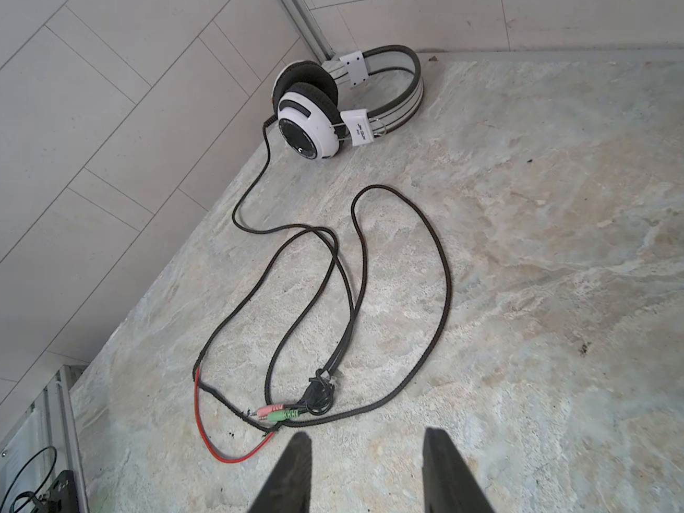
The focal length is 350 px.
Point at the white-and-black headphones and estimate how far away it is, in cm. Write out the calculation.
Pixel: (317, 127)
Edges: (276, 115), (423, 89)
Size in the image = √((423 - 276)² + (115 - 89)²) = 149 px
Actual size ≈ 19.7 cm
Distance from the camera = focal length × actual size / size in the image = 350 × 19.7 / 149 = 46.3 cm
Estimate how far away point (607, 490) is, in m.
0.213
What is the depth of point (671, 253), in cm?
25.5
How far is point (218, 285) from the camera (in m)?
0.510
